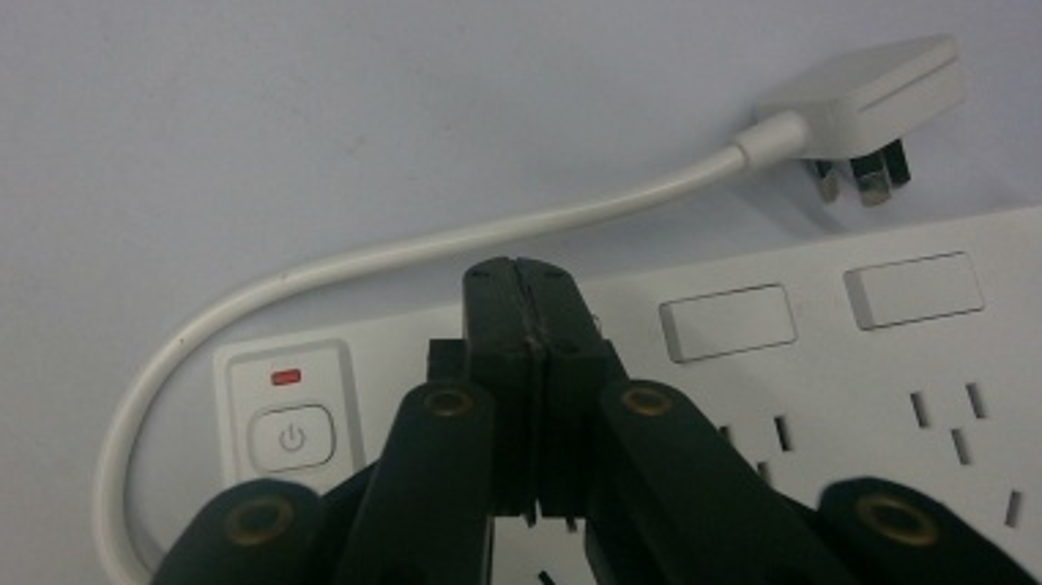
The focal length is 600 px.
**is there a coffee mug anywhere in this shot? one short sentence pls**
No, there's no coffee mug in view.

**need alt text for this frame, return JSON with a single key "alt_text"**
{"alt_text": "Dark robot gripper over a white power strip, with a white cable and plug lying on a pale surface"}

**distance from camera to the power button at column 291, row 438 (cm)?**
13.3 cm.

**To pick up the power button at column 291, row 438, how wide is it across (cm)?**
1.9 cm.

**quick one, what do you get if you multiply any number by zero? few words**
Always zero

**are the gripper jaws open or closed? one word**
Closed

